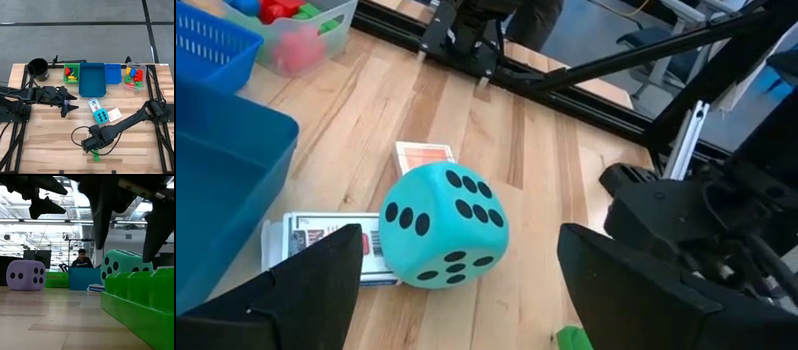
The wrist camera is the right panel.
- The cyan die at (442, 225) width in inches?
- about 4.2 inches
